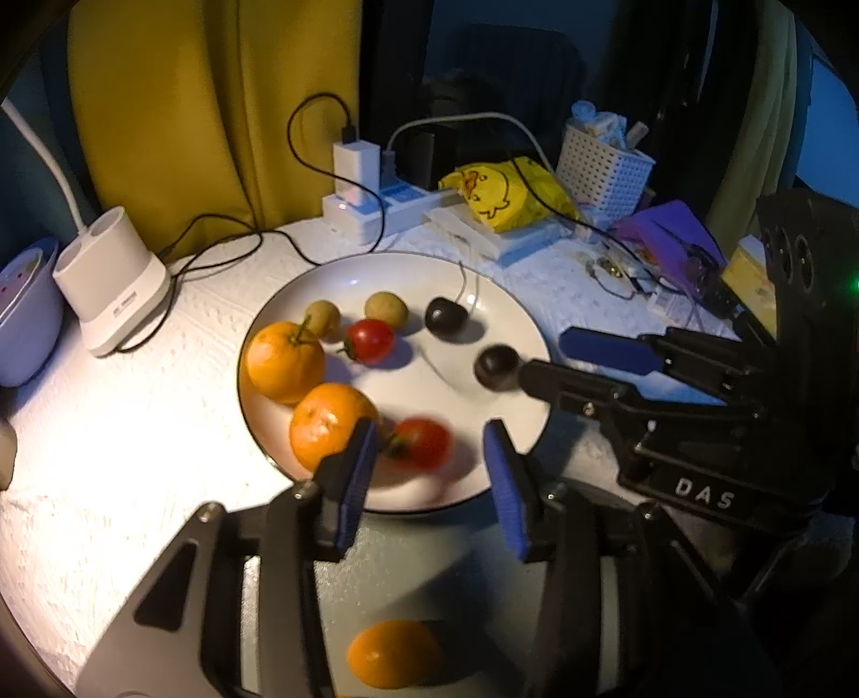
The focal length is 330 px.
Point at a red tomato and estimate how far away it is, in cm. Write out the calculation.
Pixel: (368, 342)
Edges: (345, 333), (392, 348)
Apparent size = √((392 - 345)² + (348 - 333)²) = 49 px
Physical size ≈ 2.8 cm
Distance = focal length · physical size / apparent size = 330 · 2.8 / 49 = 18.9 cm
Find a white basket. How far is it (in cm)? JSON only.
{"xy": [606, 177], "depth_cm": 30.8}
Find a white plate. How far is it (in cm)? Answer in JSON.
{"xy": [428, 376], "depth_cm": 19.5}
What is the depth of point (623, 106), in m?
0.524
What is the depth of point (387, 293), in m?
0.201
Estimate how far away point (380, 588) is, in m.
0.118
